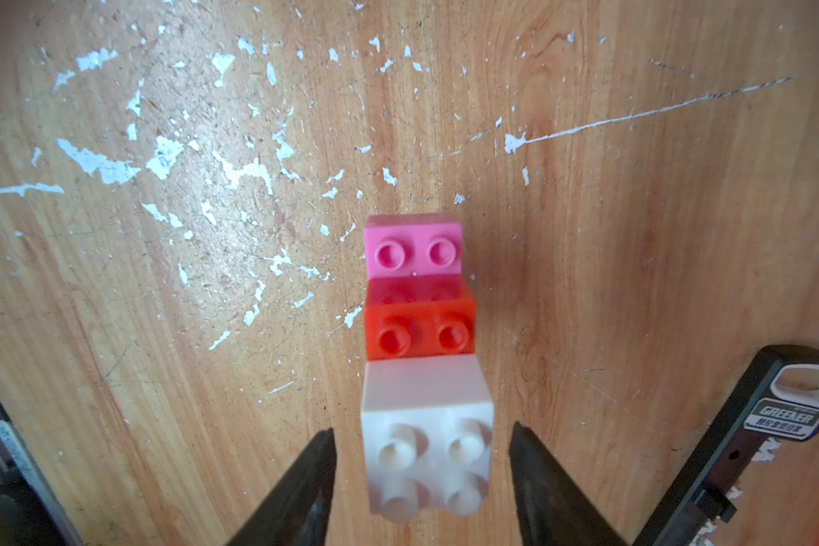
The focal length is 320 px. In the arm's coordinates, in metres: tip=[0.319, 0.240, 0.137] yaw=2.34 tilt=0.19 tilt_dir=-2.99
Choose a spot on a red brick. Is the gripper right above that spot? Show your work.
Red brick: pixel (422, 328)
Spot straight below the gripper: (425, 446)
Offset right in the image ~ -0.001 m
Offset up in the image ~ 0.035 m
Image right, in the arm's axes = (cos(yaw), sin(yaw)) = (cos(2.34), sin(2.34)) = (-0.696, 0.718)
Image up, in the arm's axes = (-sin(yaw), cos(yaw)) = (-0.718, -0.696)
Move = offset right * image right + offset up * image up = -0.001 * (-0.696, 0.718) + 0.035 * (-0.718, -0.696) = (-0.024, -0.025) m
Goal = tip + move = (0.319, 0.240) + (-0.024, -0.025) = (0.295, 0.215) m
Distance to move = sqrt((-0.024)**2 + (-0.025)**2) = 0.035 m
Lined up (within 0.02 m)? 0.035 >= 0.02, so no
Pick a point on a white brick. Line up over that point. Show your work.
White brick: pixel (426, 432)
Spot straight below the gripper: (425, 446)
Offset right in the image ~ -0.001 m
Offset up in the image ~ 0.019 m
Image right, in the arm's axes = (cos(yaw), sin(yaw)) = (cos(2.34), sin(2.34)) = (-0.696, 0.718)
Image up, in the arm's axes = (-sin(yaw), cos(yaw)) = (-0.718, -0.696)
Move = offset right * image right + offset up * image up = -0.001 * (-0.696, 0.718) + 0.019 * (-0.718, -0.696) = (-0.013, -0.014) m
Goal = tip + move = (0.319, 0.240) + (-0.013, -0.014) = (0.306, 0.226) m
Distance to move = sqrt((-0.013)**2 + (-0.014)**2) = 0.019 m
Already lined up (within 0.02 m)? 0.019 < 0.02, so yes
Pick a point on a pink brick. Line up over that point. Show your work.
Pink brick: pixel (415, 246)
Spot straight below the gripper: (425, 446)
Offset right in the image ~ -0.002 m
Offset up in the image ~ 0.053 m
Image right, in the arm's axes = (cos(yaw), sin(yaw)) = (cos(2.34), sin(2.34)) = (-0.696, 0.718)
Image up, in the arm's axes = (-sin(yaw), cos(yaw)) = (-0.718, -0.696)
Move = offset right * image right + offset up * image up = -0.002 * (-0.696, 0.718) + 0.053 * (-0.718, -0.696) = (-0.037, -0.038) m
Goal = tip + move = (0.319, 0.240) + (-0.037, -0.038) = (0.282, 0.202) m
Distance to move = sqrt((-0.037)**2 + (-0.038)**2) = 0.053 m
Already lined up (within 0.02 m)? 0.053 >= 0.02, so no
